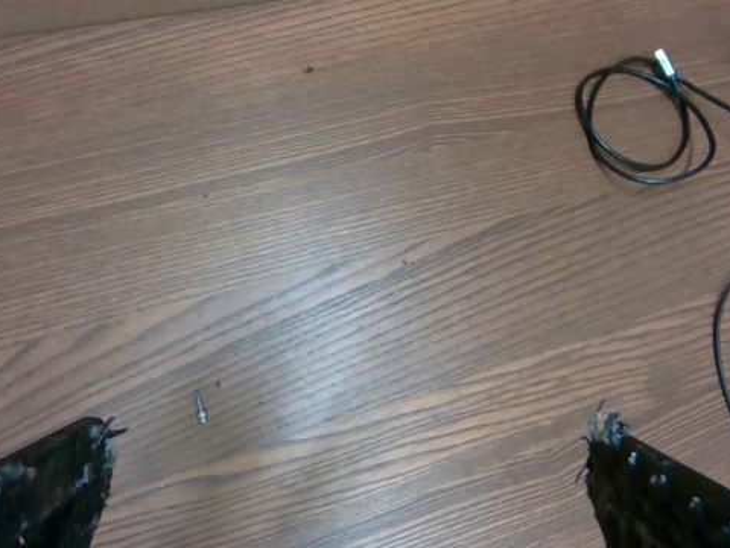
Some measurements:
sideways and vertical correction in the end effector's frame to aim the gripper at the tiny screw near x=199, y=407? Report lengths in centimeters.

left 11.5 cm, down 17.3 cm

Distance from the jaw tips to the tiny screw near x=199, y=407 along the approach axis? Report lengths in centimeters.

21.0 cm

